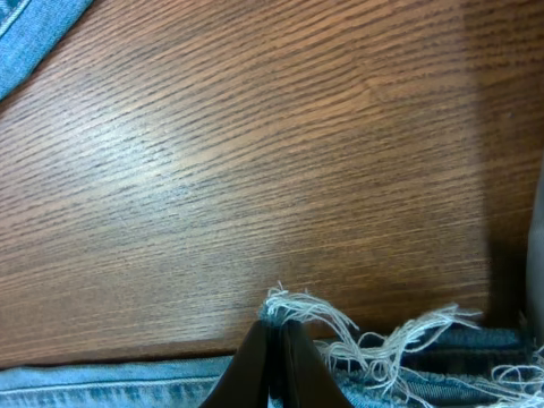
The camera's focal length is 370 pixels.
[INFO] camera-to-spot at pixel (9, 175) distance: 18 cm
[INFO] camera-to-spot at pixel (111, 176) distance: 16 cm
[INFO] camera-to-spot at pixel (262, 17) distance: 13 cm
